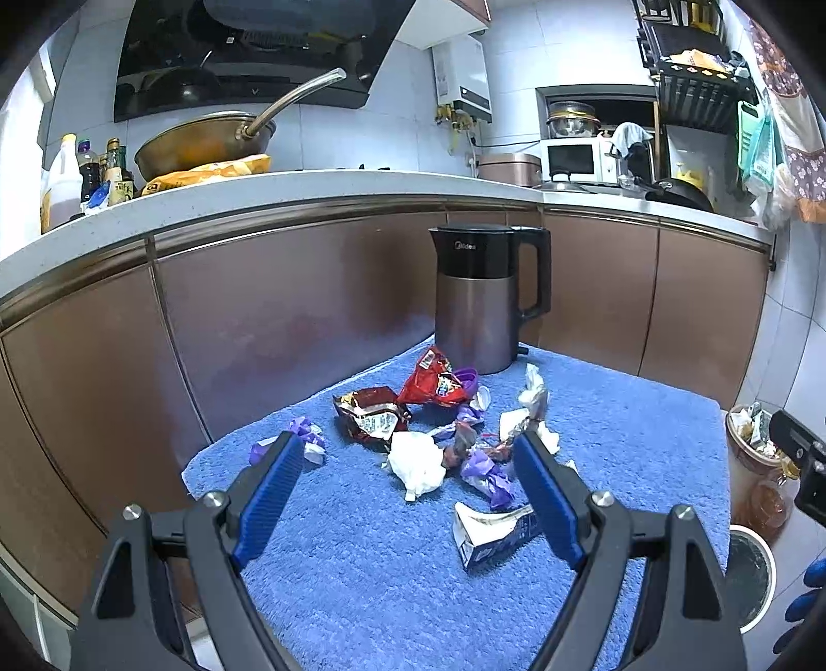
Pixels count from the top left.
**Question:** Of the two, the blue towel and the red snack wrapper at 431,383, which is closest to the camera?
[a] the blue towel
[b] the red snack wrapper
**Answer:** [a]

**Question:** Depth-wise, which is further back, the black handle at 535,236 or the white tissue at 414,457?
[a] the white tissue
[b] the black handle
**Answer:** [b]

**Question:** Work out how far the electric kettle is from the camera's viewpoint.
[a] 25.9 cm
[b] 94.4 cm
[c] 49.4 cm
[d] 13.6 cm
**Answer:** [c]

